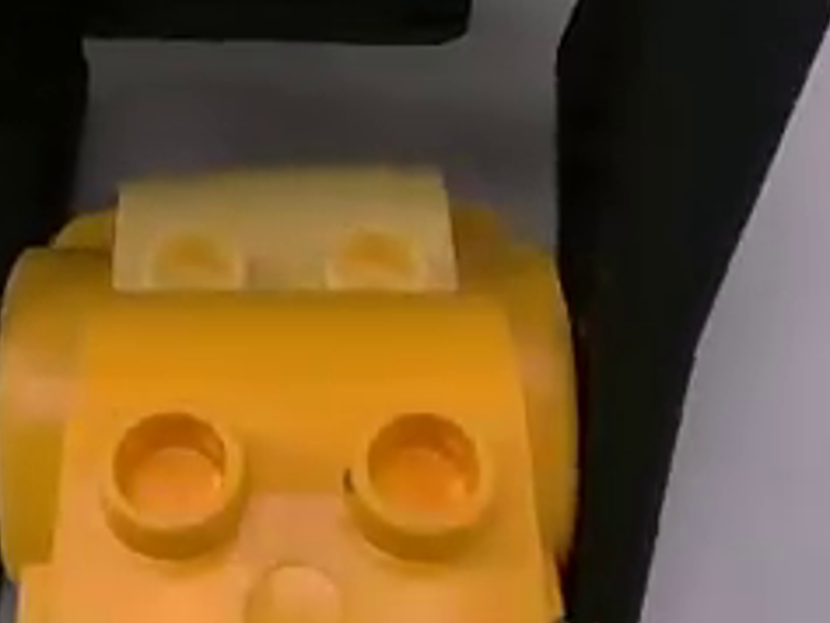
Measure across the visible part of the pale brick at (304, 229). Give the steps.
True span ≈ 2.9 cm
Opposite edges: (113, 229), (453, 229)
Span in the image = 453 - 113 = 340 px
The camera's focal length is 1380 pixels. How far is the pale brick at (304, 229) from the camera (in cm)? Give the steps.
Depth = focal length × true span / span in the image = 1380 × 2.9 / 340 = 11.8 cm
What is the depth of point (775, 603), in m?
0.144
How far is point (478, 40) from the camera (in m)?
0.190
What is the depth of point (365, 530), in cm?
8.8
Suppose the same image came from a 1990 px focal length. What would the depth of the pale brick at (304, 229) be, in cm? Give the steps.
Depth = focal length × true span / span in the image = 1990 × 2.9 / 340 = 17.0 cm
